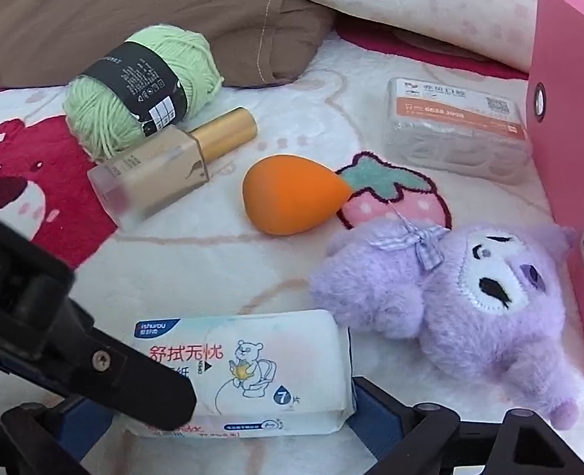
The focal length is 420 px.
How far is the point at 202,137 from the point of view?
0.258 meters

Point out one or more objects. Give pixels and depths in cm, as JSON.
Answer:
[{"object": "purple plush toy", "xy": [477, 306], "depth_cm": 12.9}, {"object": "bed cover", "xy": [173, 259], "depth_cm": 20.6}]

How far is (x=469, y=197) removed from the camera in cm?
22.3

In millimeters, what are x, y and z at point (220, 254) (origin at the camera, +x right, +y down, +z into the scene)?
(-35, 8, 206)

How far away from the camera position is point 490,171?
0.764 ft

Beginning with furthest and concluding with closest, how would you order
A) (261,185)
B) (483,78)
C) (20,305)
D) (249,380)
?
(483,78) > (261,185) > (249,380) > (20,305)

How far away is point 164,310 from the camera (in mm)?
183

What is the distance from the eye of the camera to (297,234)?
0.212 meters

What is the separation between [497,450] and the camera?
0.222ft

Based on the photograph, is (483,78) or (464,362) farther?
(483,78)

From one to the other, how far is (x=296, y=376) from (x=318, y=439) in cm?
2.7

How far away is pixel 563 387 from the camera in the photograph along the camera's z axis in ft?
0.335

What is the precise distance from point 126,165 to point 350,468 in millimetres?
194

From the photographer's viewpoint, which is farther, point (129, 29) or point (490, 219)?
point (129, 29)

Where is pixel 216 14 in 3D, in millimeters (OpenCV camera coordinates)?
(-56, -189, 320)

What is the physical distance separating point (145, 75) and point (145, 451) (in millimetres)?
225

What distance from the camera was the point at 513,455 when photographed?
66 millimetres

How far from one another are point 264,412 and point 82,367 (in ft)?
0.178
